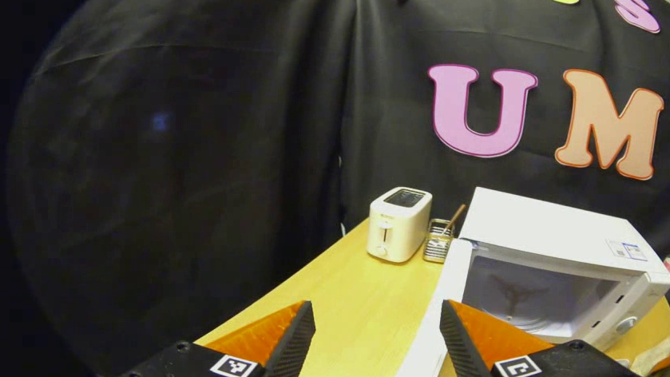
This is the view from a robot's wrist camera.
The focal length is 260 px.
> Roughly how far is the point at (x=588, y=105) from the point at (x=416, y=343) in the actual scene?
27.9 inches.
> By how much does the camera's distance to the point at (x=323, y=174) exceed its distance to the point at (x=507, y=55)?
14.2 inches.
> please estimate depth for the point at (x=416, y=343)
6.1 inches.
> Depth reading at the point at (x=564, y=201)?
19.1 inches.
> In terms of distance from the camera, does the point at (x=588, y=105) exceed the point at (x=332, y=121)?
Nope.
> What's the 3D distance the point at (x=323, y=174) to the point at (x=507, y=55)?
27.8 inches.
